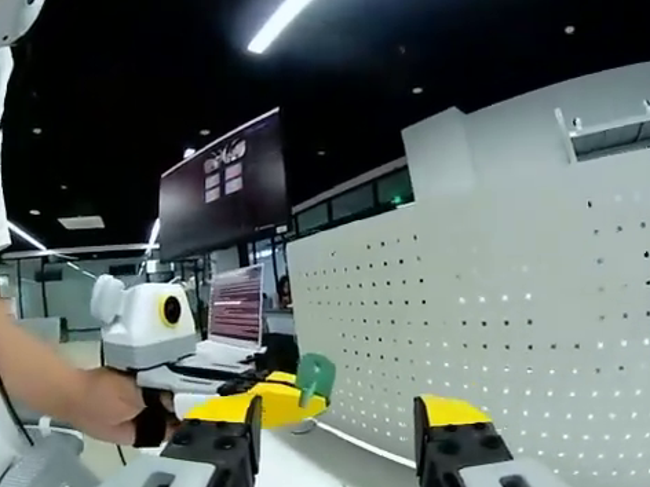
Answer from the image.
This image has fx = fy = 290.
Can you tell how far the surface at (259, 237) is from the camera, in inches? 29.3 inches
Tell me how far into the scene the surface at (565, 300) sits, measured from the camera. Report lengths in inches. 7.8 inches
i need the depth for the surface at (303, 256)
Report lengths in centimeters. 52.1 centimeters
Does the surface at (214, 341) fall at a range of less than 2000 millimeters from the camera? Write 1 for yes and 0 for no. 1
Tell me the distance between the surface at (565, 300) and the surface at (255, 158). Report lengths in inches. 29.4 inches
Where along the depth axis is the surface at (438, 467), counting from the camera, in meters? 0.062 meters
